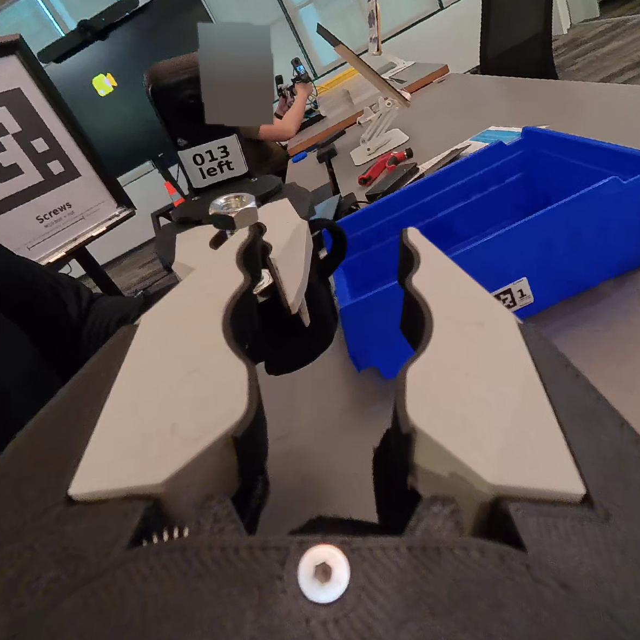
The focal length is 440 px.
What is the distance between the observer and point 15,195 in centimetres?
64.9

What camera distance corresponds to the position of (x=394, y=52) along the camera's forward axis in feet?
14.463

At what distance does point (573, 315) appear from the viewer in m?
0.379

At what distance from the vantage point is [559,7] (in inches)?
161.40

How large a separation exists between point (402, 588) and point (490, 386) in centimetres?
3.9

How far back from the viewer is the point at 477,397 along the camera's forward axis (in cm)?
7.7

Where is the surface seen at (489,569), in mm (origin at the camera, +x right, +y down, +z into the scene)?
(20, 28, 53)

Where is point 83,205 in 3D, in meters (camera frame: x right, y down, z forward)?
(-0.394, -0.198, 0.725)

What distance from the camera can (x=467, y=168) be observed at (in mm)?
517

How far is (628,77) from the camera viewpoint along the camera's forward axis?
2.475 meters

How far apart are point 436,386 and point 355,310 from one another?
0.961 feet

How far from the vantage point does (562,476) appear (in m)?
0.066
